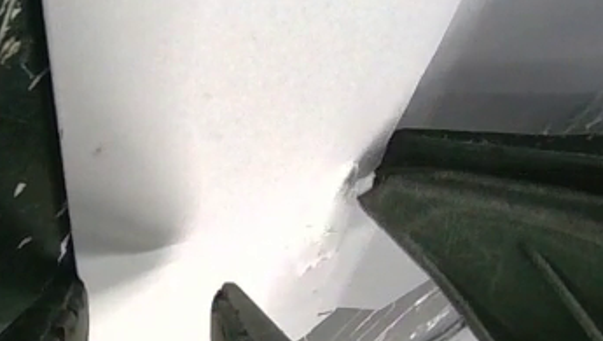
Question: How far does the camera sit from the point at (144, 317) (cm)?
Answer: 17.3

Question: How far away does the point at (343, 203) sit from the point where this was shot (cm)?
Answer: 20.5

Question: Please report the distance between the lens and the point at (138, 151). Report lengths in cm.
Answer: 12.1

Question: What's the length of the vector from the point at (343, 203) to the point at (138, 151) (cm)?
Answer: 9.3

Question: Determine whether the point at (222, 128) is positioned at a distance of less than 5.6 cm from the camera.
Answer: No

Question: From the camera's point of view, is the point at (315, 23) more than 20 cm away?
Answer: No

